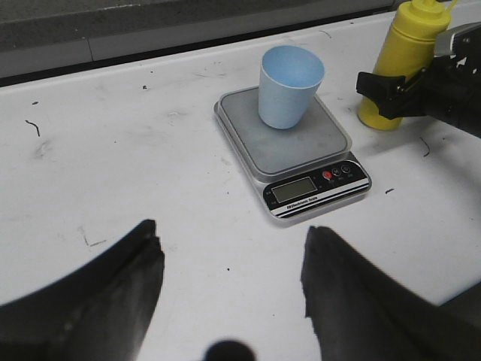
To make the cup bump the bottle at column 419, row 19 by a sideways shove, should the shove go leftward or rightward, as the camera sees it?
Rightward.

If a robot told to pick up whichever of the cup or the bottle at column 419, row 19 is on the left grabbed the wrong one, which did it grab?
The bottle.

